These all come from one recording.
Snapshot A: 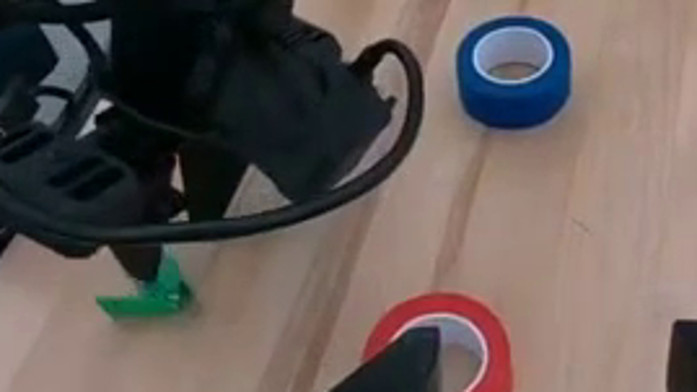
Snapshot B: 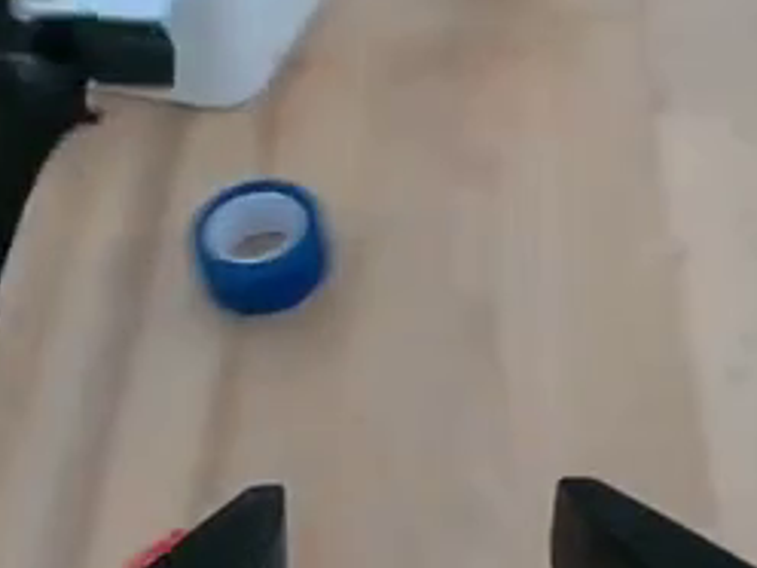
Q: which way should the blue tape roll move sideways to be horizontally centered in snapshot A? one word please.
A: left
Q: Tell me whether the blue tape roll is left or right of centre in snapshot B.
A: left
